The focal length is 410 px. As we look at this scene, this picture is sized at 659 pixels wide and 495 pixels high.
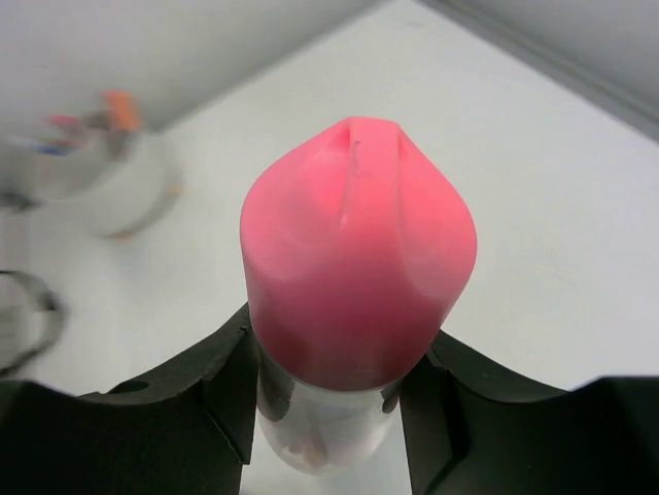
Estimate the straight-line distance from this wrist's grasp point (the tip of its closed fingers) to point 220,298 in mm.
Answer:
321

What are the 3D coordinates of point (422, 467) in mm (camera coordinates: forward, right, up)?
(99, 21, -53)

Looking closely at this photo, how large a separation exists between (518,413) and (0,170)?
2.677 ft

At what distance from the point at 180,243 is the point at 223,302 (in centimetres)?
11.3

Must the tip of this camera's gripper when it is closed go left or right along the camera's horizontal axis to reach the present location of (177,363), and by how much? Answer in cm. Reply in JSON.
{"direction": "left", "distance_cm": 3.3}

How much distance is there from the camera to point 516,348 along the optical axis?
1.126 feet

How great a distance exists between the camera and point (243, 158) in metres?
0.551

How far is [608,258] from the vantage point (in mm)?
362

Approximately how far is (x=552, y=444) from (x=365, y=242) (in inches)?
1.44

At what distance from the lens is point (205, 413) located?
0.075 metres

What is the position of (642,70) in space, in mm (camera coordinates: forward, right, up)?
(459, 349, 208)

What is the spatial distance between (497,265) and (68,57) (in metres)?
0.638

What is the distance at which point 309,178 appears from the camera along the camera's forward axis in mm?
74

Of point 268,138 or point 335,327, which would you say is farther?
point 268,138

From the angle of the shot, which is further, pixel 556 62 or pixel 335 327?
pixel 556 62

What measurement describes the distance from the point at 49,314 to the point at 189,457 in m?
0.539

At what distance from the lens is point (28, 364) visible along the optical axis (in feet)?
1.511

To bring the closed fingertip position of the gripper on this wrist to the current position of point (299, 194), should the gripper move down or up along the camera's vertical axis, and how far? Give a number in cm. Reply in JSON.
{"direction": "up", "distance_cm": 3.2}

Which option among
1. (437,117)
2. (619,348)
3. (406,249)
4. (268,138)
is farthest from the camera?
(268,138)

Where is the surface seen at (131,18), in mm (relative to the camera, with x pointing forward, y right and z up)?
(573, -294, 335)

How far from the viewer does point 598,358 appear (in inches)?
12.75

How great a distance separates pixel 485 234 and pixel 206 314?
304 millimetres

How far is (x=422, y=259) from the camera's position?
69 mm

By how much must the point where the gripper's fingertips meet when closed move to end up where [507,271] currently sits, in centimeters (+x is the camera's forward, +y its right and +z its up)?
(23.1, 16.3, 0.4)

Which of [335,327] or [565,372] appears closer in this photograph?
[335,327]

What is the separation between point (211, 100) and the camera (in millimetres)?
709

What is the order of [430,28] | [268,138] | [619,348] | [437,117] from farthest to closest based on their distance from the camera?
[430,28]
[268,138]
[437,117]
[619,348]
